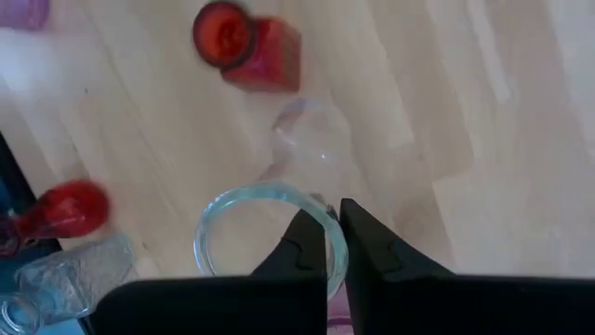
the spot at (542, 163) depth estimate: 28.8 cm.
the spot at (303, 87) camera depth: 30.9 cm.
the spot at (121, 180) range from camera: 36.5 cm.
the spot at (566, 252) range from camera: 30.1 cm.
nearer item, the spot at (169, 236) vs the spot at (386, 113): The spot at (386, 113).
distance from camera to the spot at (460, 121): 29.3 cm.
